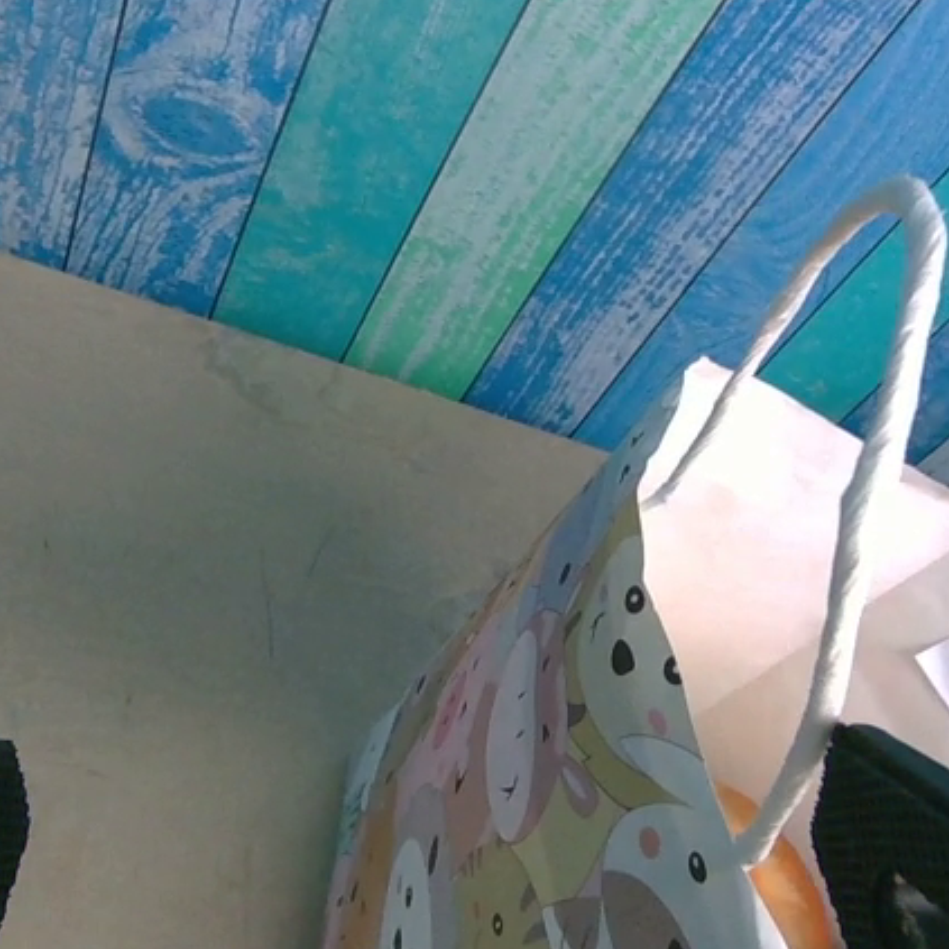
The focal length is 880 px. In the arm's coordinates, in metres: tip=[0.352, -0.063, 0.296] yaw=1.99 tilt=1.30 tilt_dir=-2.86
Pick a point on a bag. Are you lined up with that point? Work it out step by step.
Bag: at (537, 853)
Going straight down, the gripper lands: below the picture
Gap right in the picture ~ 0.062 m
Gap up in the picture ~ 0.031 m
Picture right, in the arm's axes = (cos(yaw), sin(yaw)) = (cos(1.99), sin(1.99)) = (-0.407, 0.913)
Picture up, in the arm's axes = (-sin(yaw), cos(yaw)) = (-0.913, -0.407)
Move = gap right * picture right + gap up * picture up = 0.062 * (-0.407, 0.913) + 0.031 * (-0.913, -0.407) = (-0.054, 0.044) m
Goal = tip + move = (0.352, -0.063) + (-0.054, 0.044) = (0.298, -0.019) m
Length of the move = sqrt((-0.054)**2 + 0.044**2) = 0.070 m
Lined up (within 0.02 m)? 0.070 >= 0.02, so no
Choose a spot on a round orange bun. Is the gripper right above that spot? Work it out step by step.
Round orange bun: at (781, 878)
Going straight down, the gripper lands: below the picture
Gap right in the picture ~ 0.180 m
Gap up in the picture ~ 0.060 m
Picture right, in the arm's axes = (cos(yaw), sin(yaw)) = (cos(1.99), sin(1.99)) = (-0.407, 0.913)
Picture up, in the arm's axes = (-sin(yaw), cos(yaw)) = (-0.913, -0.407)
Move = gap right * picture right + gap up * picture up = 0.180 * (-0.407, 0.913) + 0.060 * (-0.913, -0.407) = (-0.128, 0.140) m
Goal = tip + move = (0.352, -0.063) + (-0.128, 0.140) = (0.224, 0.077) m
Length of the move = sqrt((-0.128)**2 + 0.140**2) = 0.190 m
Lined up (within 0.02 m)? 0.190 >= 0.02, so no
